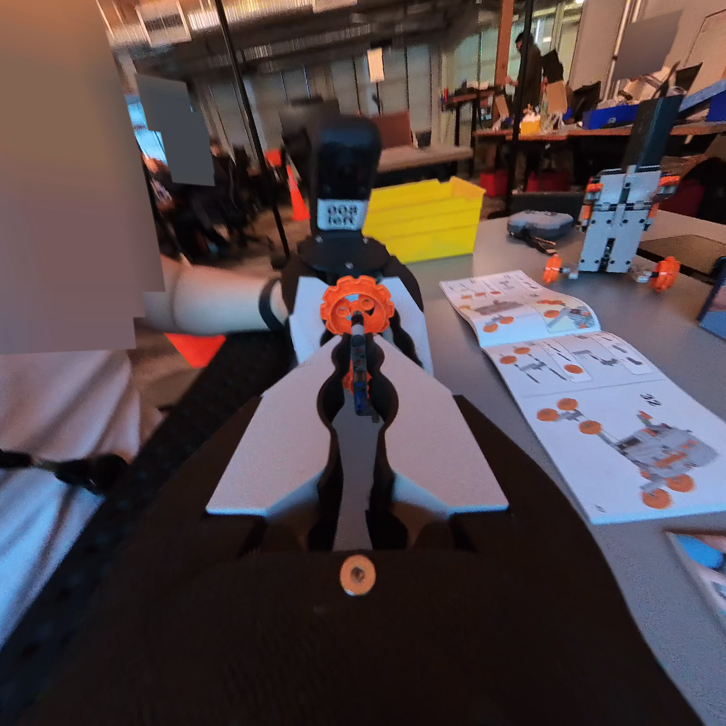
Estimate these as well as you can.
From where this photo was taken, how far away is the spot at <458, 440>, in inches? 3.1 in
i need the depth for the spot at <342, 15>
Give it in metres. 4.848 m
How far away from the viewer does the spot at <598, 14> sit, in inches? 192.6 in
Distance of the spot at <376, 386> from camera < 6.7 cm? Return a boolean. false
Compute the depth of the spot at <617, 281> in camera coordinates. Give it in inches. 15.5 in
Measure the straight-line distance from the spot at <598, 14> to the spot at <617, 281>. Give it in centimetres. 789.2 cm
